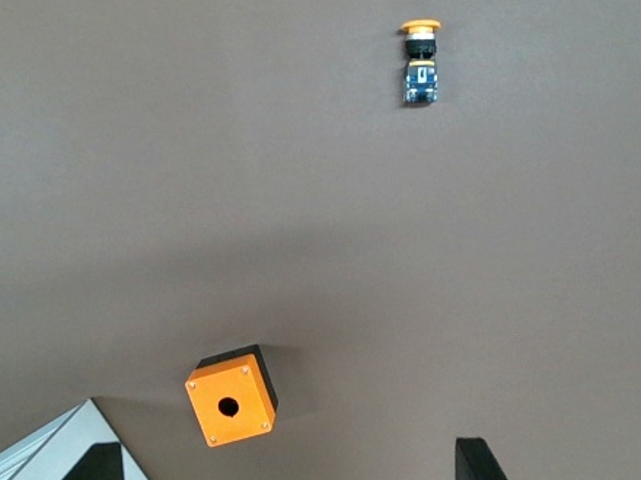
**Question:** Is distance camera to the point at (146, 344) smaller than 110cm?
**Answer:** yes

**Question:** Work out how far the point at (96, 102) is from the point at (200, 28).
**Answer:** 13.6cm

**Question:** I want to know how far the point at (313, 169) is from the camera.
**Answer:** 60.0cm

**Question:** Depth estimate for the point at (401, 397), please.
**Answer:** 63.9cm

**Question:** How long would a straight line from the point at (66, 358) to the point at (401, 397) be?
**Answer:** 38.9cm

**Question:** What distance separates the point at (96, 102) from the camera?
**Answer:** 59.9cm

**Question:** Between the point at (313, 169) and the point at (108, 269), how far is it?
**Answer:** 25.6cm

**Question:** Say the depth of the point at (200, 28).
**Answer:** 58.0cm

